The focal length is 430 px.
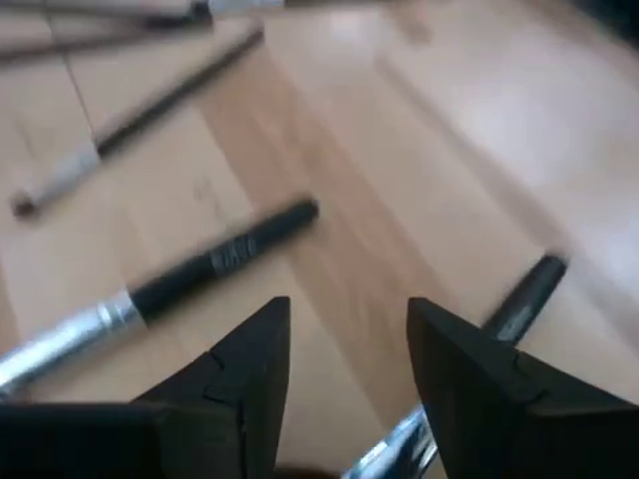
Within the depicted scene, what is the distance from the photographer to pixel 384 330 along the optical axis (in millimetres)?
150

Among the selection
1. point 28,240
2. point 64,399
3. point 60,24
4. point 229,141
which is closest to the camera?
point 64,399

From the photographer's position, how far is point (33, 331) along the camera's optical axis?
137 mm

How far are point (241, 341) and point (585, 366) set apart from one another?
0.433 ft

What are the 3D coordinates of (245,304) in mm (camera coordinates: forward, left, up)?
(150, 26, -23)

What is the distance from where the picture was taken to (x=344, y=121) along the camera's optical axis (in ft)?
0.657

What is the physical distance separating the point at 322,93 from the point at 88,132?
106mm

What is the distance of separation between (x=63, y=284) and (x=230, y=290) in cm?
5.7

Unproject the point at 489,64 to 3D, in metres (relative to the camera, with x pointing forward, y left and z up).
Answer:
(0.234, -0.091, 0.094)

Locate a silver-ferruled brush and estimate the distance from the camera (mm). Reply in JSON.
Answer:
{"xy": [151, 300], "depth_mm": 142}

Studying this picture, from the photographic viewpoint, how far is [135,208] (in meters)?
0.165

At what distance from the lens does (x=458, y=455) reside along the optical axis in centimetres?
7.9

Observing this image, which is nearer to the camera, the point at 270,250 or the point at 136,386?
the point at 136,386

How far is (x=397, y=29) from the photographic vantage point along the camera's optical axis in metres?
0.241

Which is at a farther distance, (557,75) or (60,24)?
(557,75)

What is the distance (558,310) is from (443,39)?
0.528 ft

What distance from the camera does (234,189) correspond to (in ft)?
0.571

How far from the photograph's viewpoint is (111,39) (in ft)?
0.699
